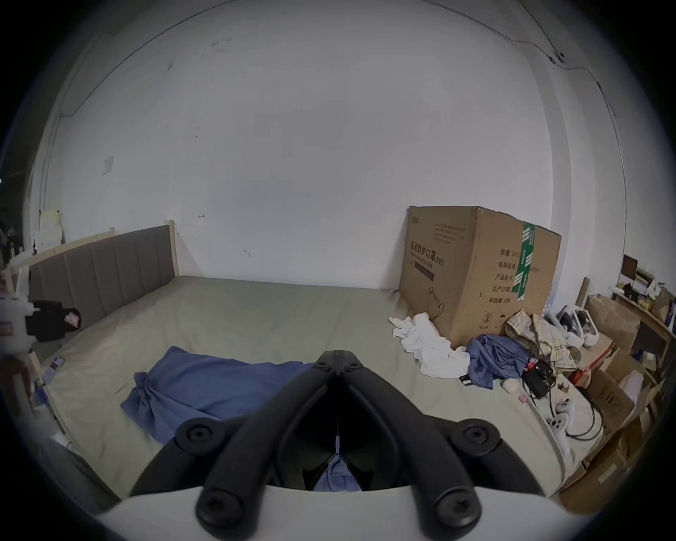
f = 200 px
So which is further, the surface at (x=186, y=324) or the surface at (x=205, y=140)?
surface at (x=205, y=140)
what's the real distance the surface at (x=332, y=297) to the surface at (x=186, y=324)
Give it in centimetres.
68.6
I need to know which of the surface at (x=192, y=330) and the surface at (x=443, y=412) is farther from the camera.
surface at (x=192, y=330)
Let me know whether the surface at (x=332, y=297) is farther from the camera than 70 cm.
yes
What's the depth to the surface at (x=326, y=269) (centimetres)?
115.6
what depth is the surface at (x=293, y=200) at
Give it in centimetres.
104.3
